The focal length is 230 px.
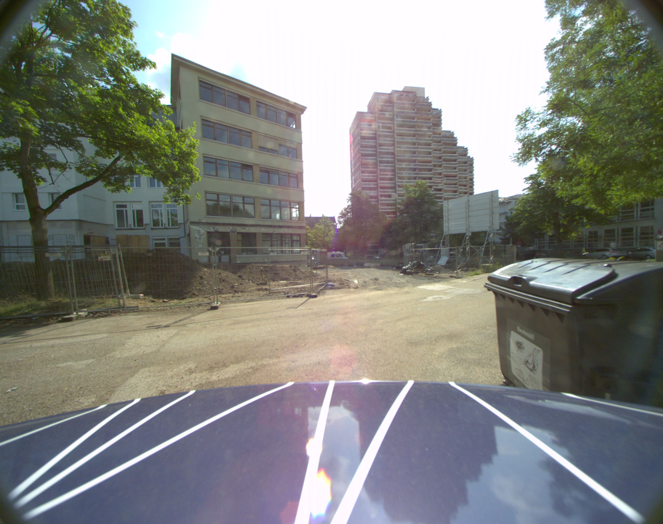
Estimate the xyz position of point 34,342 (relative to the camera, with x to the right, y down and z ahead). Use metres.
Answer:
(-6.39, 1.67, 5.00)

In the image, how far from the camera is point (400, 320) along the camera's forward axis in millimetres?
6121

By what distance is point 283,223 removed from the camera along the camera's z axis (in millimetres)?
29026

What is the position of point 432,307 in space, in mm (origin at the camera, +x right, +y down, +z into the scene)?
(3260, 1404, 7614)

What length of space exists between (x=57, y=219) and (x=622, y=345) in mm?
36952

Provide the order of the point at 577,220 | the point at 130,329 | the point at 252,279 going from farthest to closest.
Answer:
the point at 577,220 → the point at 252,279 → the point at 130,329

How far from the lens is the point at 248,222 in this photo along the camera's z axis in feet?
87.0

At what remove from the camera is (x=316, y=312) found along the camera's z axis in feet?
23.8

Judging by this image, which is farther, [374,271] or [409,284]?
[374,271]

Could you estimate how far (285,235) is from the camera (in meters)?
30.1

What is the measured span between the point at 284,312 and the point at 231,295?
4.12 m

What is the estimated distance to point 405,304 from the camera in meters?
8.09

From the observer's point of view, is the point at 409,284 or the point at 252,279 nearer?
the point at 409,284

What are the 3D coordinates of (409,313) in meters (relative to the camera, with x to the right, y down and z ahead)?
(2.24, 1.43, 6.80)

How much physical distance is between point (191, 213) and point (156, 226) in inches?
328

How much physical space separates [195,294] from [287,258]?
1966cm

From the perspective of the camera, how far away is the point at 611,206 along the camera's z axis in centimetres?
730

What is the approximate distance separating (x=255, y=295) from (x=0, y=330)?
679 cm

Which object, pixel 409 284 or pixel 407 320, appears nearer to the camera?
pixel 407 320

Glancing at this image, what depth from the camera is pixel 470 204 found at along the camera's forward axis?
71.8 ft

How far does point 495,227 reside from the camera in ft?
66.6

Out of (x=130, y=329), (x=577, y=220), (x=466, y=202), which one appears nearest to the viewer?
(x=130, y=329)

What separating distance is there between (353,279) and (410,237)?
171 feet
